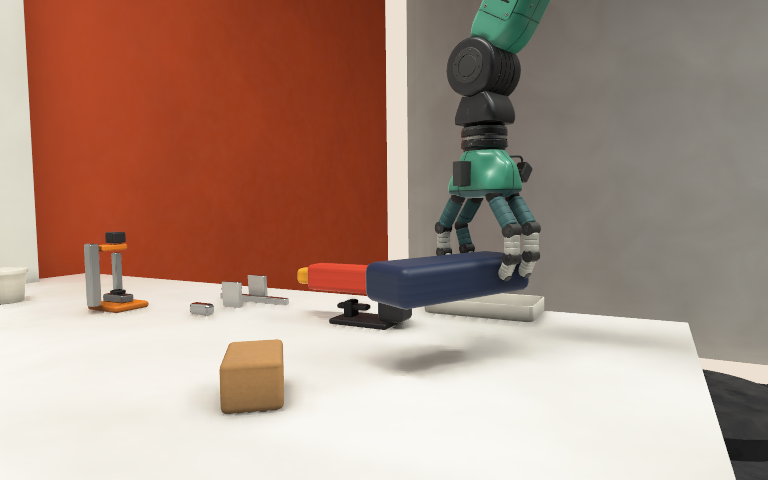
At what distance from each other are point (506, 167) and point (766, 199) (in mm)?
3259

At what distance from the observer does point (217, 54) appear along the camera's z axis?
7.316ft

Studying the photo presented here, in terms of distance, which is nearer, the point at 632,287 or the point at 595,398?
the point at 595,398

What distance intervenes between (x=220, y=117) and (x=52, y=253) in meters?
0.920

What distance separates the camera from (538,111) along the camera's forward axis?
11.957 feet

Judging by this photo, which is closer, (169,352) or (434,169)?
(169,352)

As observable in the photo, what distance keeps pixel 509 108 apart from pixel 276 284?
2.131m

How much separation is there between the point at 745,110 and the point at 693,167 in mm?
423

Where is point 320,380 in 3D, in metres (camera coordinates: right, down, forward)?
(-0.073, 0.161, 0.582)

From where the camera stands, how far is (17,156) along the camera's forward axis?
1356mm

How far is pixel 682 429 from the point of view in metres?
0.445

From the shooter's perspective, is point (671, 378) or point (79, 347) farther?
point (79, 347)

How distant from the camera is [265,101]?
2512mm

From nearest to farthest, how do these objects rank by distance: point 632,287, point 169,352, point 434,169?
point 169,352 → point 632,287 → point 434,169

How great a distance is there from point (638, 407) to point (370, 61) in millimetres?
3258

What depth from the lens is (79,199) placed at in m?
1.705

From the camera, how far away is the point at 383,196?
3637 millimetres

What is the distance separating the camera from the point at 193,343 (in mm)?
748

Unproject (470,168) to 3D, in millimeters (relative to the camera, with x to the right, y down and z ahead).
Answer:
(109, -90, 637)

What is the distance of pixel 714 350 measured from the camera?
323.5 cm

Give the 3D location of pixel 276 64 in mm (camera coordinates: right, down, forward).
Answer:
(-546, -892, 2579)

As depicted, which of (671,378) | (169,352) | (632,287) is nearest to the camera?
(671,378)

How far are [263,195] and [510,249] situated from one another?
2.060m
